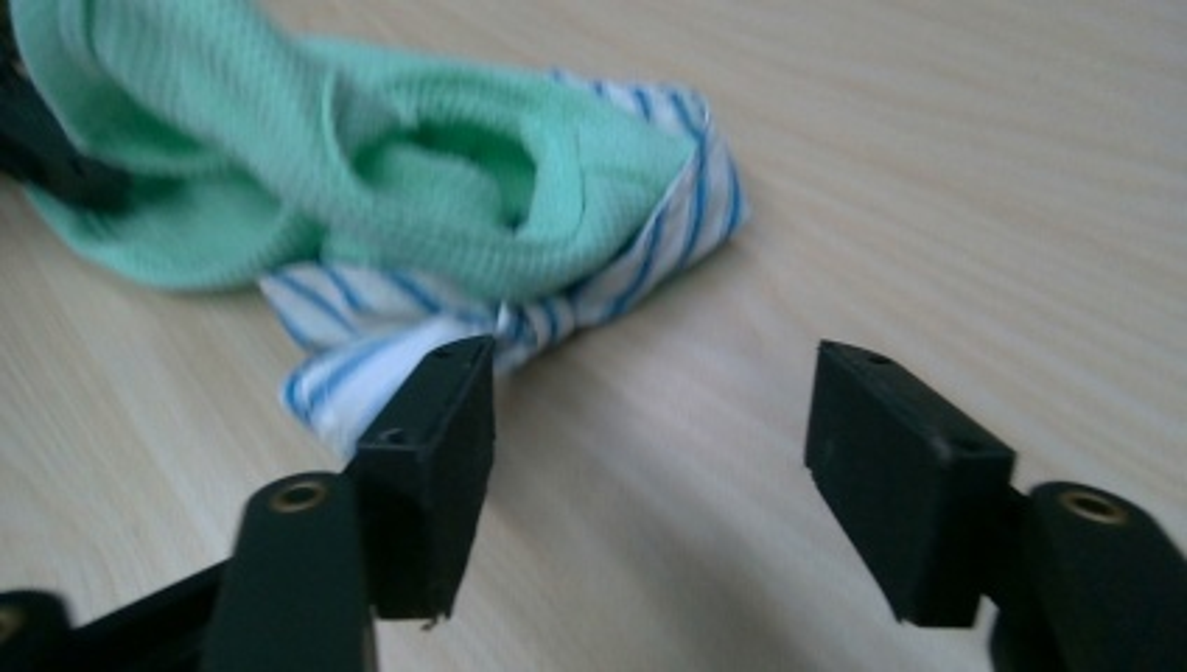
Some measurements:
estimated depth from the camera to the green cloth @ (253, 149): 14.5 cm
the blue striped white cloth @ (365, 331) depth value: 16.2 cm
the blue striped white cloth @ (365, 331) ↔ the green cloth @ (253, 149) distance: 5.1 cm
